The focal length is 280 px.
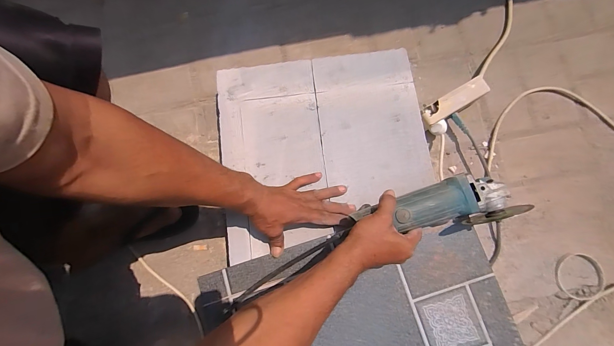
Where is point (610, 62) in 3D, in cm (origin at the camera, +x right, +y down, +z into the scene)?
(72.6, -26.4, 67.5)

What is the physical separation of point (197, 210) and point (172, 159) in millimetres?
320

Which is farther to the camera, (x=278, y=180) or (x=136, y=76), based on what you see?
(x=136, y=76)

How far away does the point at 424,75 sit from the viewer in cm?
66.6

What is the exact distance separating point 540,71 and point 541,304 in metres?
0.52

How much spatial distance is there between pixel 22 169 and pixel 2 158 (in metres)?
0.02

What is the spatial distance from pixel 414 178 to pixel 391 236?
0.576 feet

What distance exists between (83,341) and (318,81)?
0.68 metres

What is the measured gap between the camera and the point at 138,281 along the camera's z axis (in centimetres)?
58.7

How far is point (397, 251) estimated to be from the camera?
1.349ft

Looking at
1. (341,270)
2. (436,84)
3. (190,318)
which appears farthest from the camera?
(436,84)

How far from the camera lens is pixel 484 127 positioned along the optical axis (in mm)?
643

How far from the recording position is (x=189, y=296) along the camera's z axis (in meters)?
0.57

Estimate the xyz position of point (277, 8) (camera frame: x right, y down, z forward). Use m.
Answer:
(-0.073, -0.411, 0.707)

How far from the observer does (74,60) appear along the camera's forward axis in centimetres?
26.8

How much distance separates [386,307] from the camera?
488 millimetres

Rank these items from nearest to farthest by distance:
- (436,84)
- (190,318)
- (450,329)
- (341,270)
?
(341,270)
(450,329)
(190,318)
(436,84)

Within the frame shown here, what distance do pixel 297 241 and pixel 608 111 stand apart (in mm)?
775

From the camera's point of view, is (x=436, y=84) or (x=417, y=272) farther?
(x=436, y=84)

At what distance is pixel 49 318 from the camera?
0.25 meters

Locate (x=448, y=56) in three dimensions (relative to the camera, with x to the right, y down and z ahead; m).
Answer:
(0.338, -0.279, 0.676)

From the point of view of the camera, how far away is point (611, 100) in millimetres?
655
